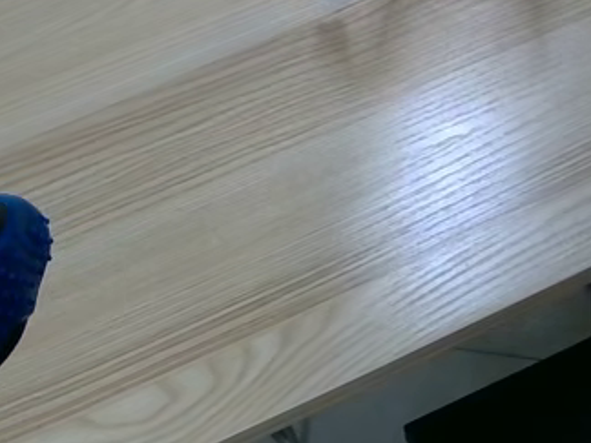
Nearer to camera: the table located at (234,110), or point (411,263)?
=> point (411,263)
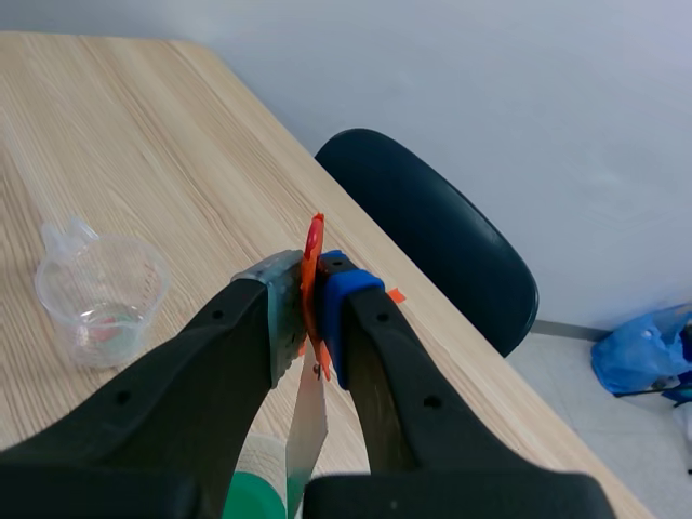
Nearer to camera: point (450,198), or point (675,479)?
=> point (450,198)
